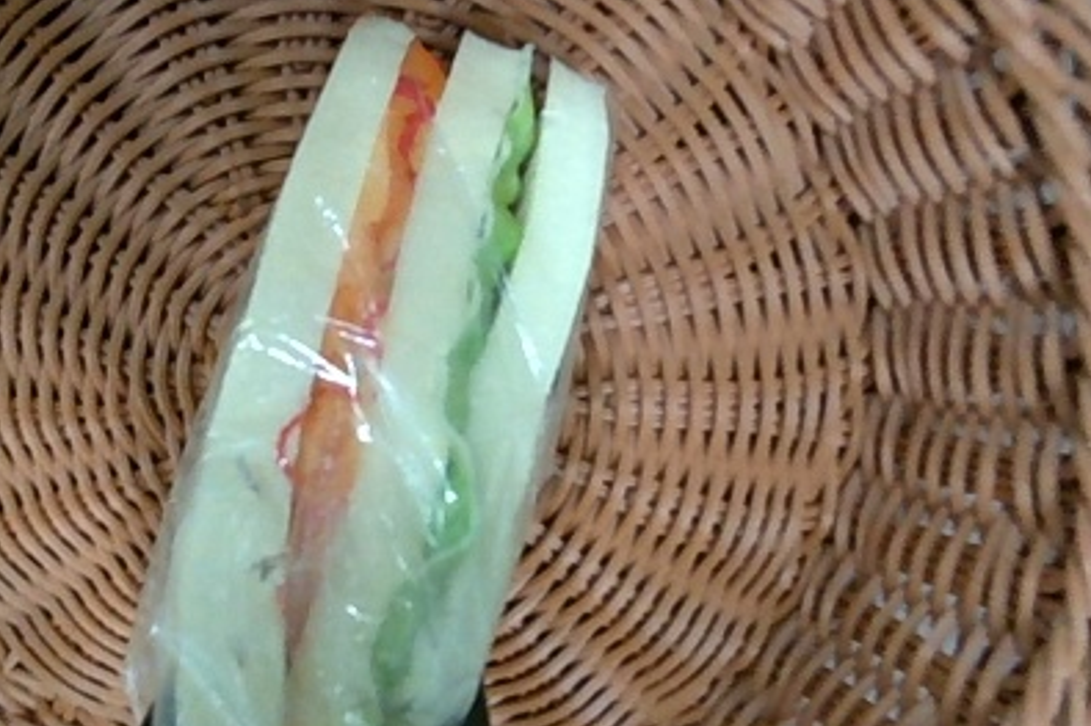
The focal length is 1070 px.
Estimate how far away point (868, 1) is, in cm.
18.7
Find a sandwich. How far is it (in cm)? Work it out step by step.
Pixel: (368, 462)
Opposite edges: (196, 444), (521, 540)
Span in the image = √((521 - 196)² + (540 - 444)²) = 339 px
Physical span ≈ 5.1 cm
Depth = focal length × physical span / span in the image = 1070 × 5.1 / 339 = 16.1 cm
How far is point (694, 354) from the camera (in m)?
0.22
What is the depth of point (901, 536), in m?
0.21
